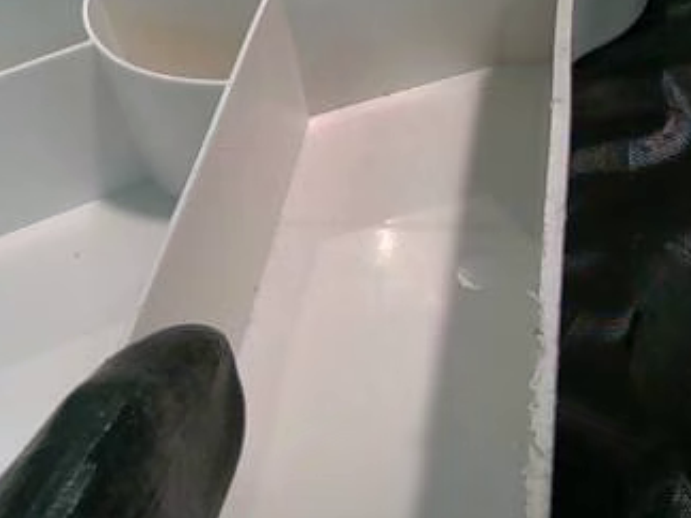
From the camera, how far is the spot at [555, 233]?
roughly 10.7 cm

how far away is the spot at [465, 224] from the camera in this shot
roughly 16.5 cm

I want to know how far the spot at [7, 303] is from the spot at [465, 224].
roughly 9.5 cm

